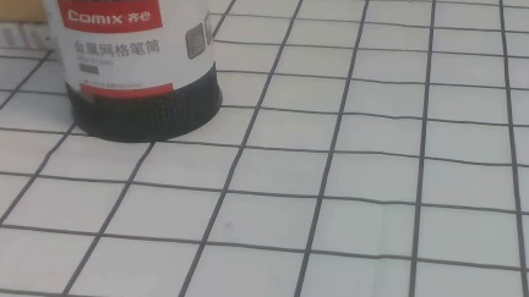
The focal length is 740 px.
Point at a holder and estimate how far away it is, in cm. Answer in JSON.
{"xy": [131, 43], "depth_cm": 35.8}
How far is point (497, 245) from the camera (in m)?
0.333
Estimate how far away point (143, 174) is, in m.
0.372
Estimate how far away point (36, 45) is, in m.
0.470
